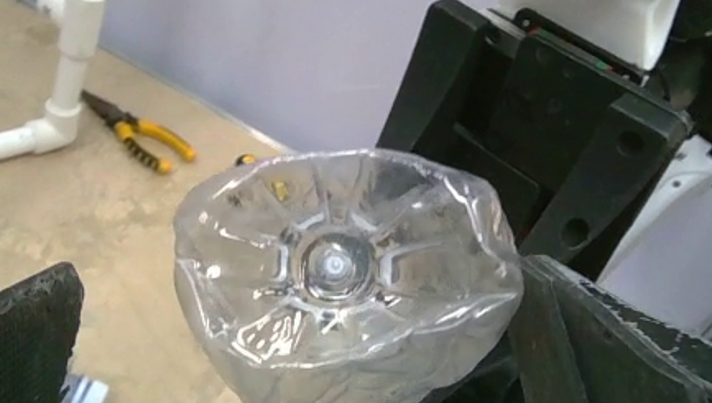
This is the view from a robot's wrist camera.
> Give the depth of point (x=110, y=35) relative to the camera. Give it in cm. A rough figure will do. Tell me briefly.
I'd estimate 94 cm.
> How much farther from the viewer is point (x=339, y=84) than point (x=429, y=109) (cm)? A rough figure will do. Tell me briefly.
61 cm, approximately.
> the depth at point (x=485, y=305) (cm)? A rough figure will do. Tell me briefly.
Maybe 12 cm.
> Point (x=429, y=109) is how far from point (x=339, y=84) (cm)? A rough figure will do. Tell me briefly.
Looks like 62 cm.
